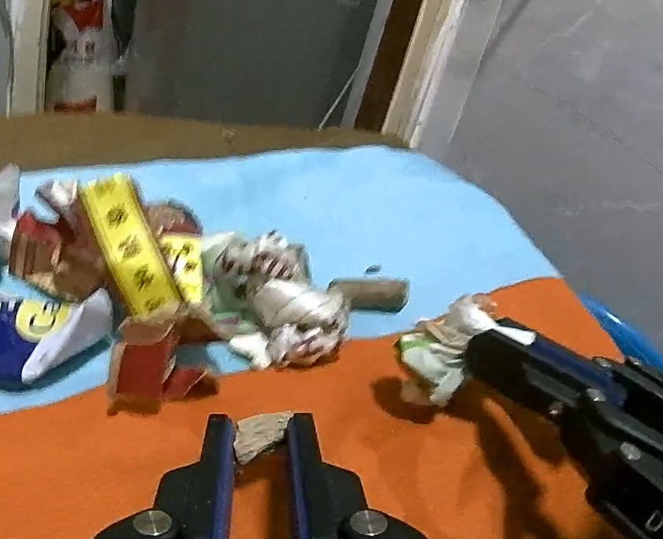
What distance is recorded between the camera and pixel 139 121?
30.0 cm

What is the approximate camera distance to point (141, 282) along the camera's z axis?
149 millimetres

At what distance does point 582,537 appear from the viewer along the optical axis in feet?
0.488

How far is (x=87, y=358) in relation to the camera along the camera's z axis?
15.1 centimetres

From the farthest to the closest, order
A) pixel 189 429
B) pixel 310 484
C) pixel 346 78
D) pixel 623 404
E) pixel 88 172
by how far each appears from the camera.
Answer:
pixel 346 78 → pixel 88 172 → pixel 623 404 → pixel 189 429 → pixel 310 484

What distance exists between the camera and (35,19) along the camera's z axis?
1.642 ft

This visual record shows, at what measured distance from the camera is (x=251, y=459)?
4.77 inches

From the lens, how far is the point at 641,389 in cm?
15.4

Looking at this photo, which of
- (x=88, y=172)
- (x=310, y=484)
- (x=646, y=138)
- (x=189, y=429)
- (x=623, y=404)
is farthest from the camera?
(x=646, y=138)

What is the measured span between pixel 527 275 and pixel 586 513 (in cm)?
14.1

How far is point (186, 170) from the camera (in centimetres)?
26.7

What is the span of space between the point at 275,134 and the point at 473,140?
0.751m

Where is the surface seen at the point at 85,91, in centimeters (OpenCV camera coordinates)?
(-77.4, -60.0, 135.1)

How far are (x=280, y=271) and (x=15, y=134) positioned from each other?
8.26 inches

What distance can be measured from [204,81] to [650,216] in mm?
981

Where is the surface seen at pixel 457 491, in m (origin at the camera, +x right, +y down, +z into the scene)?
(0.045, 0.073, 0.148)

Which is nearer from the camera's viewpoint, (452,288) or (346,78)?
(452,288)

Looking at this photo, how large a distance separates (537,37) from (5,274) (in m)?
0.945

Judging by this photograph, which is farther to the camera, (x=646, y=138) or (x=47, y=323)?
(x=646, y=138)

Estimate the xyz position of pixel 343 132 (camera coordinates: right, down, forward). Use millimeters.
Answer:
(11, -105, 363)

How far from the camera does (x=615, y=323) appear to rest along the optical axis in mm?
514

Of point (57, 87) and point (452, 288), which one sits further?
point (57, 87)

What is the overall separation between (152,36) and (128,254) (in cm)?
125.4
